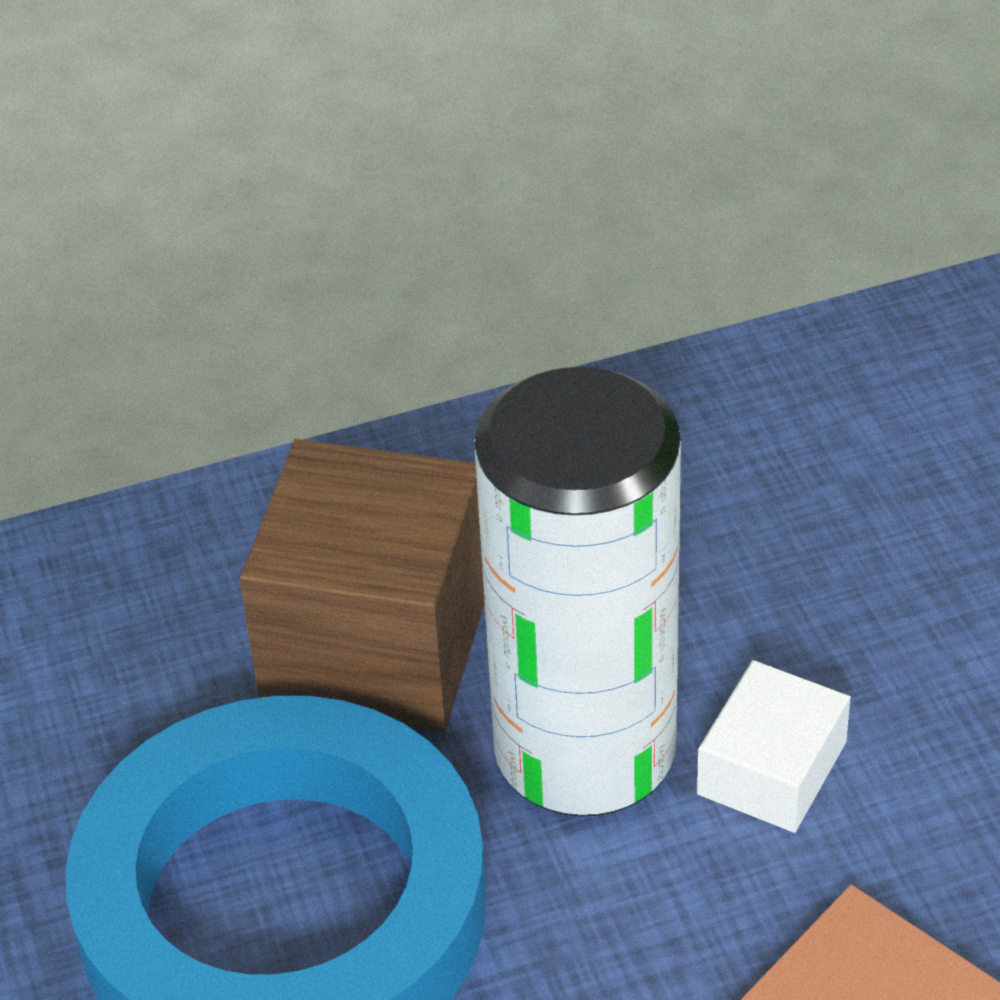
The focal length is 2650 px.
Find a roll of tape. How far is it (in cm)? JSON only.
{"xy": [267, 768], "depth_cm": 75.6}
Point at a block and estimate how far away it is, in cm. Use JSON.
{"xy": [367, 581], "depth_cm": 74.8}
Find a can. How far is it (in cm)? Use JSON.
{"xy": [581, 586], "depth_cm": 68.3}
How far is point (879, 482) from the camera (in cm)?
84.6
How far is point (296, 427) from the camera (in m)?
2.188
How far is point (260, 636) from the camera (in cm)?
76.8
